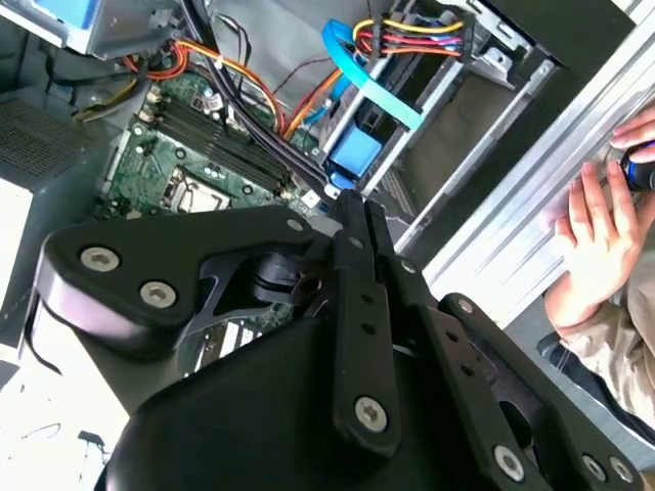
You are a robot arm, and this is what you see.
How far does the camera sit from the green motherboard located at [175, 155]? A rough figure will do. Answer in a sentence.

It's roughly 41 centimetres from the lens.

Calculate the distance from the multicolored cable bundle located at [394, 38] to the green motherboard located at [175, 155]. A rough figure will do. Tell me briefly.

Somewhere around 26 centimetres.

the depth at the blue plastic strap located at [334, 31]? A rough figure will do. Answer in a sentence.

It's 22 centimetres away.

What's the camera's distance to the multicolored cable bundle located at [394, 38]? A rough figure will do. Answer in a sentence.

It's about 23 centimetres away.

